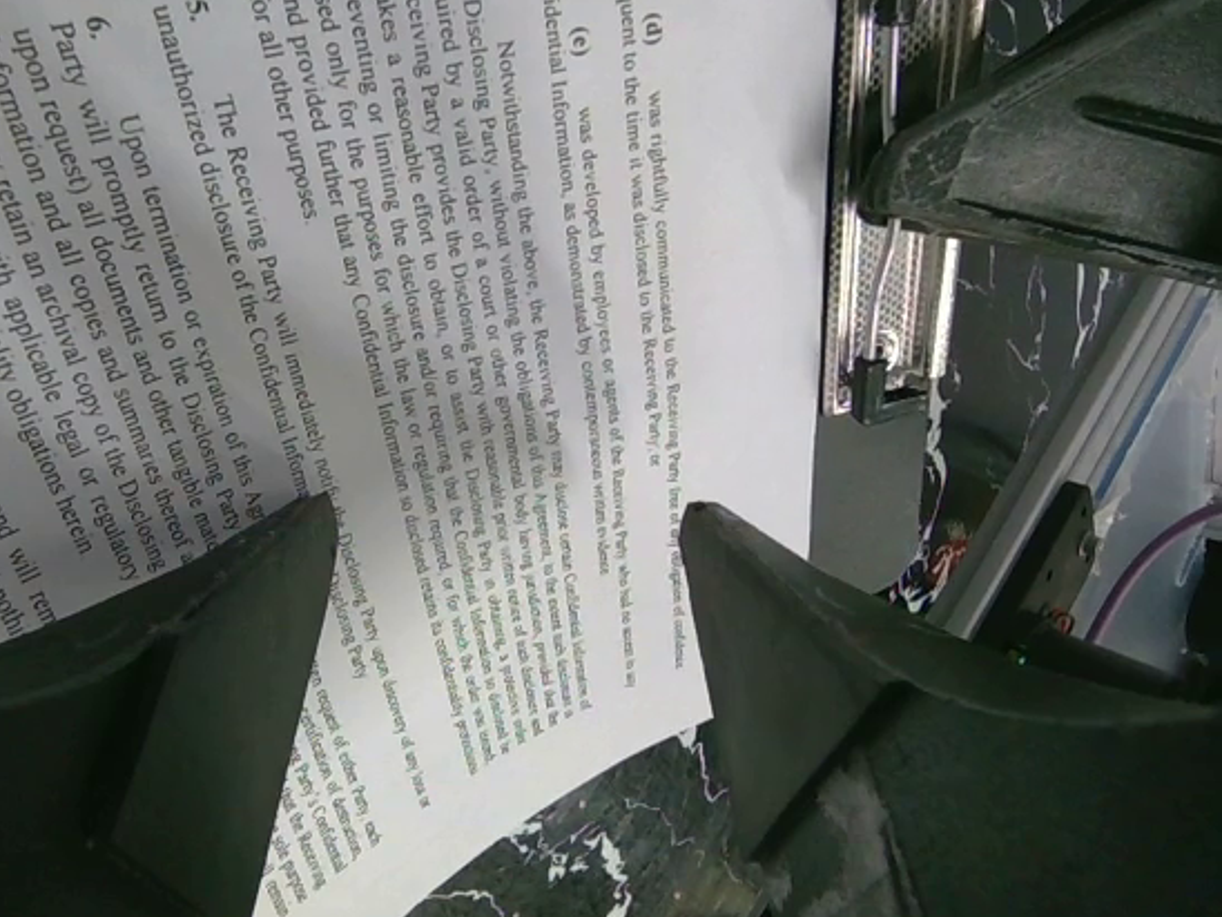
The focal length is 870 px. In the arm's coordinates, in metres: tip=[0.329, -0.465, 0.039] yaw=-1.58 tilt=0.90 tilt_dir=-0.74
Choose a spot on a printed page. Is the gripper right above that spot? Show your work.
Printed page: at (228, 190)
Spot straight below the gripper: (435, 488)
Error right in the image ≈ -0.035 m
Error up in the image ≈ 0.054 m
Image right, in the arm's axes = (cos(yaw), sin(yaw)) = (cos(-1.58), sin(-1.58)) = (-0.009, -1.000)
Image up, in the arm's axes = (-sin(yaw), cos(yaw)) = (1.000, -0.009)
Move = error right × image right + error up × image up = -0.035 × (-0.009, -1.000) + 0.054 × (1.000, -0.009) = (0.054, 0.035) m
Goal = tip + move = (0.329, -0.465) + (0.054, 0.035) = (0.383, -0.430) m
Length of the move = √(0.054² + 0.035²) = 0.064 m
Lined up (within 0.02 m)? 0.064 ≥ 0.02, so no
